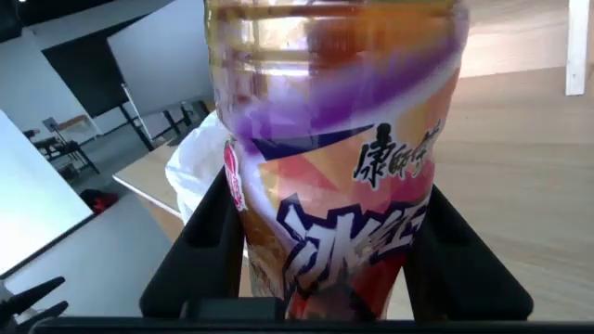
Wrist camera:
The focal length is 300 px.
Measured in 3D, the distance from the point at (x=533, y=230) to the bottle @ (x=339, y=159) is 29.1 cm.
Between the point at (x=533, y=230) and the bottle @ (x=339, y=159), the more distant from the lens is the point at (x=533, y=230).
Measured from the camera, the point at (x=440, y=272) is 7.6 cm away.
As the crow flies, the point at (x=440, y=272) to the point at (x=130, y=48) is 132.0 cm.
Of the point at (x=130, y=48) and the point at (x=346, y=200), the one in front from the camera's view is the point at (x=346, y=200).
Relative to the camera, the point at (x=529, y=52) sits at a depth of 49.5 cm.
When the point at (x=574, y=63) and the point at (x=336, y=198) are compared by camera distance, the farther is the point at (x=574, y=63).
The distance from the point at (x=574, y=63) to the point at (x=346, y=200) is 48.4 cm.
